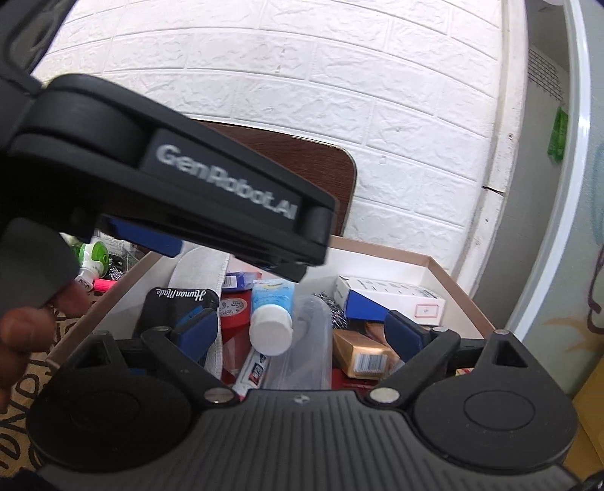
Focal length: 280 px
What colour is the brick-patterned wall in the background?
The brick-patterned wall is white.
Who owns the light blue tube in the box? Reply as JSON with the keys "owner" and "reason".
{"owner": null, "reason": "I can't tell who owns the tube from a photo."}
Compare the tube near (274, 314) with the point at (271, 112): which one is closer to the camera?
The tube near (274, 314) is nearer the lens.
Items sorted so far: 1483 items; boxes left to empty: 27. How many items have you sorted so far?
I have sorted 1483 items so far.
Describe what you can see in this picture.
A black gripper device is in front of an open box filled with assorted items such as tubes, small cartons and packets, with a brick-patterned wall behind it.
